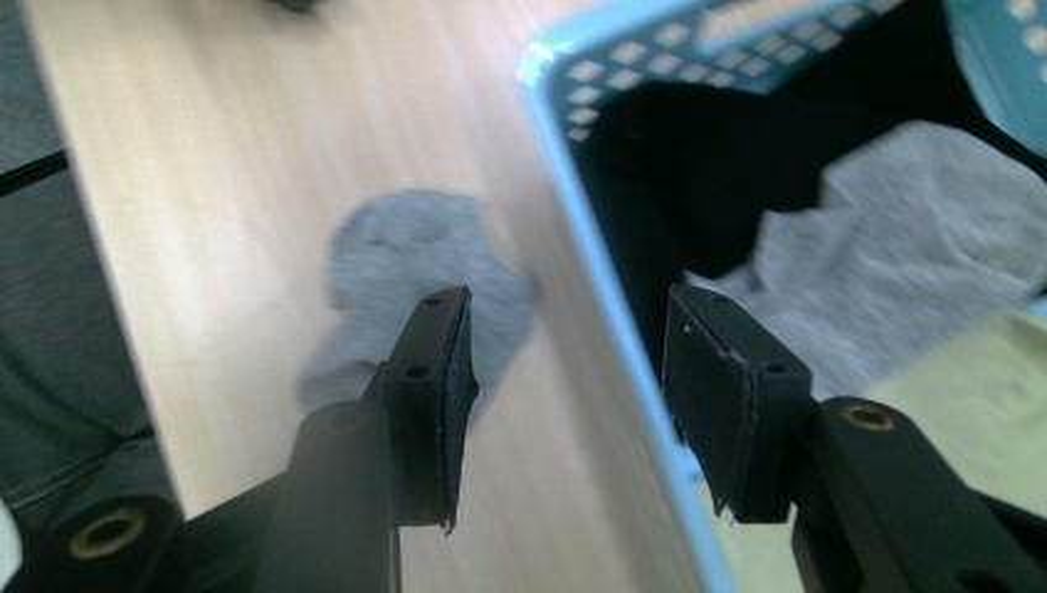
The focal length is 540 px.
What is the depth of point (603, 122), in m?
0.198
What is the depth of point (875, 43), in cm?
20.9
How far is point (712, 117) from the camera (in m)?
0.219
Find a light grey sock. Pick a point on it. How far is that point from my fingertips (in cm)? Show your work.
Where the fingertips would meet: at (565, 327), depth ≈ 11.2 cm
Light grey sock: at (885, 268), depth ≈ 20.2 cm
Forward = object depth − fingertip depth = 20.2 − 11.2 = 9.0 cm
Right of the fingertips ≈ 12.9 cm
Down from the fingertips ≈ -1.7 cm
Distance = √(forward² + right² + down²) = √(9.0² + 12.9² + (-1.7)²) = 15.8 cm
